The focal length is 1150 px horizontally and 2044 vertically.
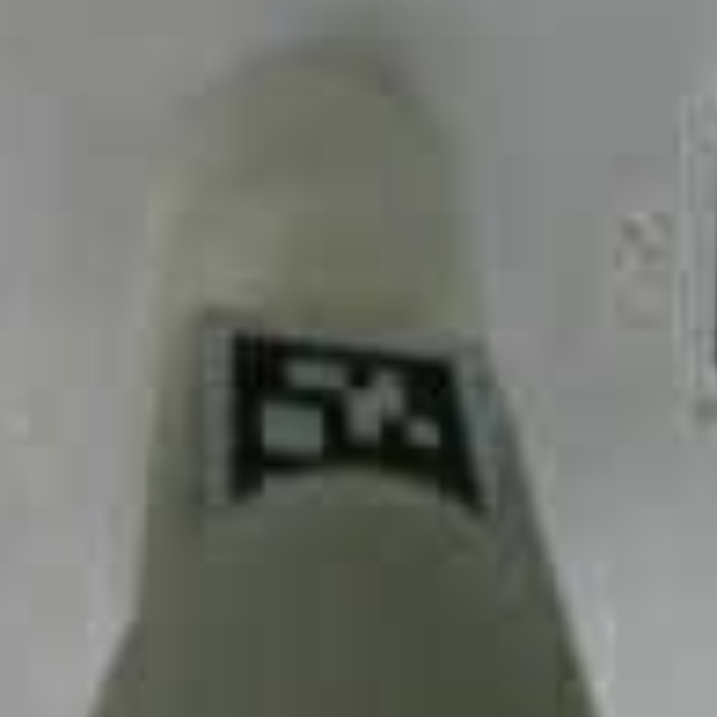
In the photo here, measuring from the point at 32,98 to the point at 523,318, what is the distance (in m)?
0.06

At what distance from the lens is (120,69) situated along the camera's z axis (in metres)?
0.14

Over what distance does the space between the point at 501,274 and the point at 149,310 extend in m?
0.04

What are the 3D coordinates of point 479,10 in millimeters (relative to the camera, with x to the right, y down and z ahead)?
(14, -23, 140)

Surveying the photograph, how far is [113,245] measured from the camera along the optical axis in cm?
14.3

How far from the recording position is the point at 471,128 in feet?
0.47

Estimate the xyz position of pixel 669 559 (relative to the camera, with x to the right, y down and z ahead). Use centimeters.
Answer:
(4.2, 1.5, 15.9)

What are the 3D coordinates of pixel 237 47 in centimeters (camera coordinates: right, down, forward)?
(-1.4, -2.1, 13.8)

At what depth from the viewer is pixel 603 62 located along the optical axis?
14.3cm

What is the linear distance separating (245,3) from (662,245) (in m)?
0.06

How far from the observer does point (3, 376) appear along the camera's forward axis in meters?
0.15

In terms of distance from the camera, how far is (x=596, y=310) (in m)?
0.15

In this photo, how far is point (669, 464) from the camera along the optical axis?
0.16 m

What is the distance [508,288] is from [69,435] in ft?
0.19

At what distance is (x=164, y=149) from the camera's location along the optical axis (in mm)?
141

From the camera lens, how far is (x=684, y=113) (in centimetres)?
14.5
